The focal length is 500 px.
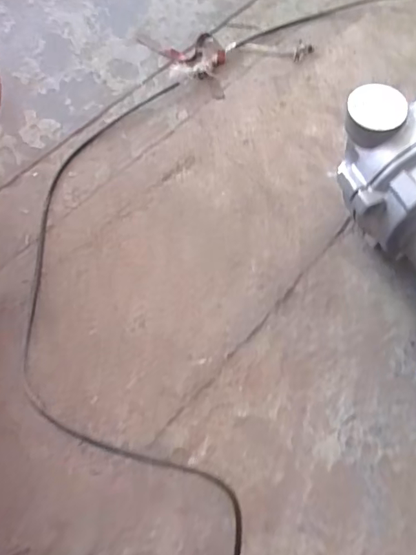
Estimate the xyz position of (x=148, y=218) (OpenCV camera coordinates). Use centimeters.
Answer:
(-8.4, -9.0, 73.6)

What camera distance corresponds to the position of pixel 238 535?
582 millimetres

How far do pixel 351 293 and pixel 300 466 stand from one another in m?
0.22

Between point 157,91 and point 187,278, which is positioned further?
point 157,91

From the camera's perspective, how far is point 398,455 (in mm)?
603

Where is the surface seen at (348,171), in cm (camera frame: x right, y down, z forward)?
(17.2, -13.0, 58.8)

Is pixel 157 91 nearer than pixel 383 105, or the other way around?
pixel 383 105

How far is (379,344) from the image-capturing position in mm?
648

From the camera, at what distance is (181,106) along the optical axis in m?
0.80

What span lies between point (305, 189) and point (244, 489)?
0.40 m

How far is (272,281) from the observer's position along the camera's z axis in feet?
2.26

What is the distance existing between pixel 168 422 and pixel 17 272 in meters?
0.29

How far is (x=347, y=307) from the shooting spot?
670 millimetres

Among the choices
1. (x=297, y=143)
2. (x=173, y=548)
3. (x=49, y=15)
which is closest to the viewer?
(x=173, y=548)

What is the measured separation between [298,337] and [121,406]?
229mm

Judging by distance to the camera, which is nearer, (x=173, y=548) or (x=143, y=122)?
(x=173, y=548)

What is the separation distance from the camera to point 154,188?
29.51 inches

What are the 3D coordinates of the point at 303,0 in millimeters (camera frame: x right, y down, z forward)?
(180, -522, 857)

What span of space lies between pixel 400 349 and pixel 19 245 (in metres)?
0.53

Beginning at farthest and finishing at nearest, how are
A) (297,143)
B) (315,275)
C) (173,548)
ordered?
(297,143) > (315,275) > (173,548)

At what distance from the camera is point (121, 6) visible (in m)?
0.88

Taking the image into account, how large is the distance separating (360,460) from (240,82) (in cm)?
58.2

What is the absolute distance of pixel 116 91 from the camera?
822mm
